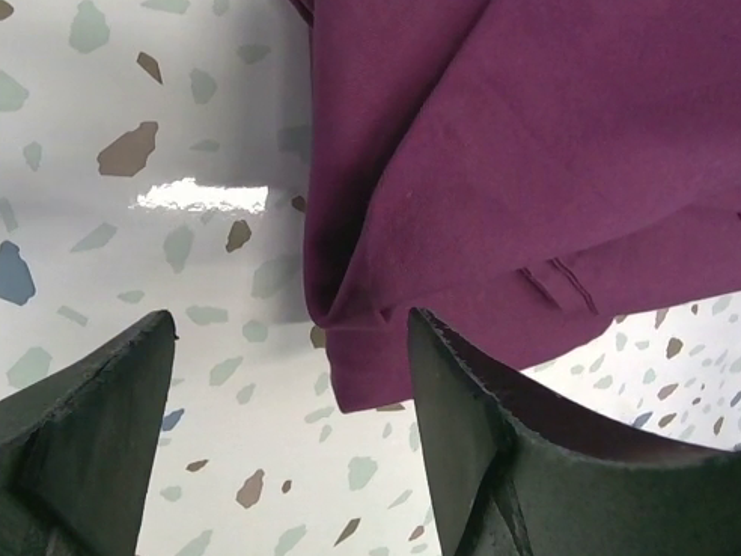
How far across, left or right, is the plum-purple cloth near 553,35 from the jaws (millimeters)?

Right by 81 millimeters

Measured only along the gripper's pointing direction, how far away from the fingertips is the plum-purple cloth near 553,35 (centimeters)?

About 8.5 centimeters

